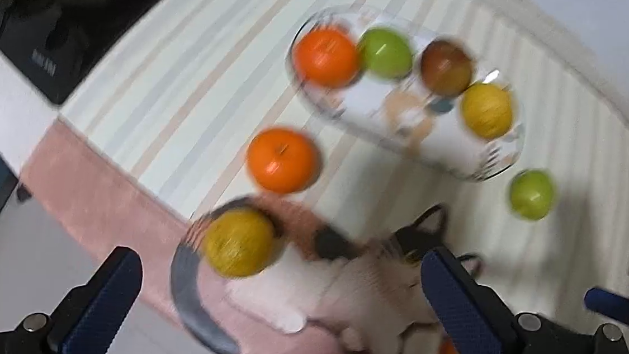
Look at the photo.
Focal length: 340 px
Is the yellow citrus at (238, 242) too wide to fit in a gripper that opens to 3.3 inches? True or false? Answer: false
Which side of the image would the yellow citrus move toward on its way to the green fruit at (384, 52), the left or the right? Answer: right
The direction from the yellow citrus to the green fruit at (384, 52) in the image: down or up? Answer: up
